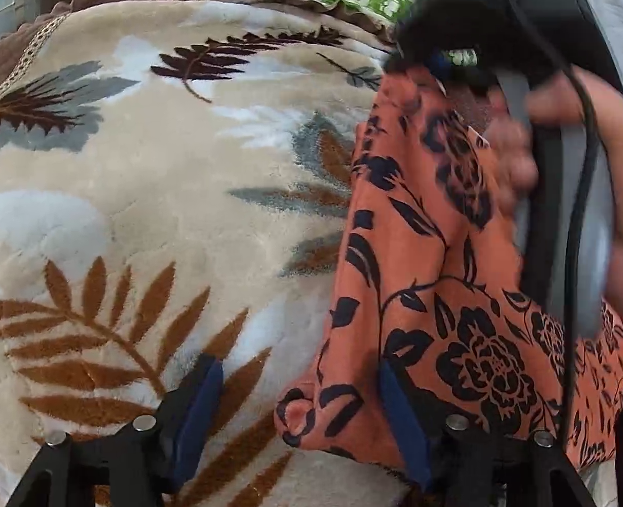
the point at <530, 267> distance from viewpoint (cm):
11
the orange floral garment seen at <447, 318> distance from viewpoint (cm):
14
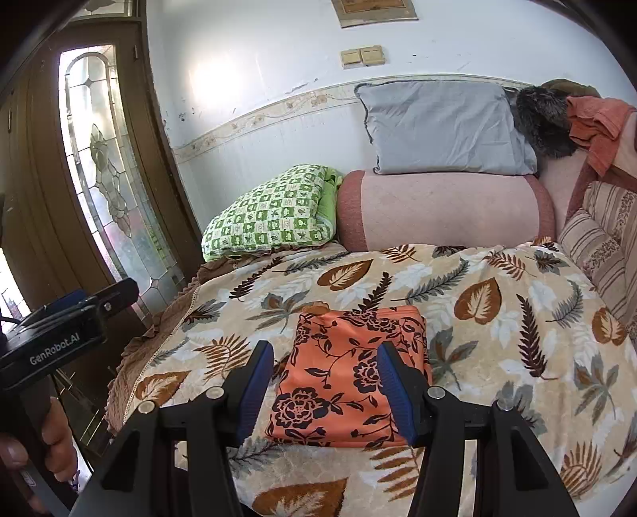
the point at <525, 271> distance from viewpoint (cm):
48
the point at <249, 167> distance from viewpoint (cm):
108
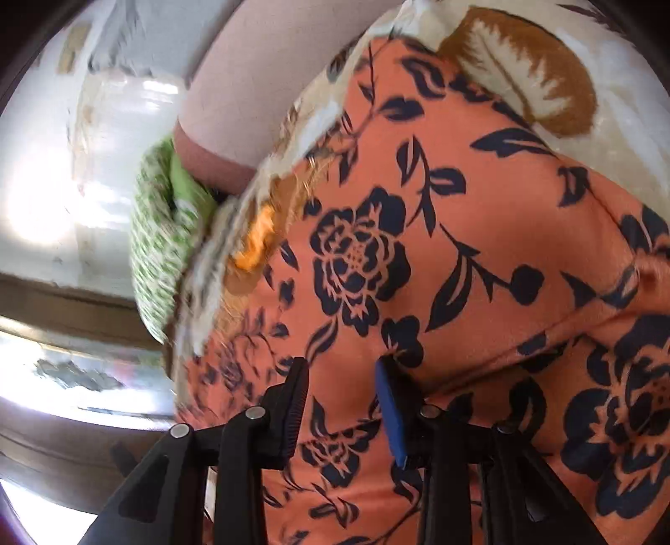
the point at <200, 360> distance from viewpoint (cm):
36
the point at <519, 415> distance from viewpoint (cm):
7
